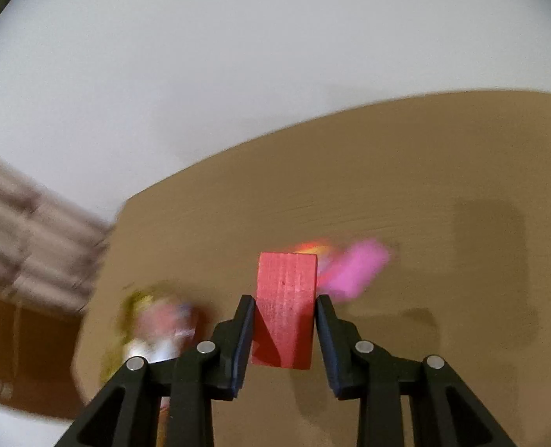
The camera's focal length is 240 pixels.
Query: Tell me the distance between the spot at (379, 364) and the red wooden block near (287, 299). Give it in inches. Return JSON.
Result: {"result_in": 2.3}
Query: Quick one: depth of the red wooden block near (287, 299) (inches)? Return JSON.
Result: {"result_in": 4.4}
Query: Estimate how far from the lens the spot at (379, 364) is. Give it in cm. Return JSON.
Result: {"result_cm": 6.2}
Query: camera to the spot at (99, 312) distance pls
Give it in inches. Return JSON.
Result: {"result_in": 19.4}
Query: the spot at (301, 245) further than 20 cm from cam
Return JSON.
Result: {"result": true}
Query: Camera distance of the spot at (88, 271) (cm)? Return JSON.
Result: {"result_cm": 78.7}
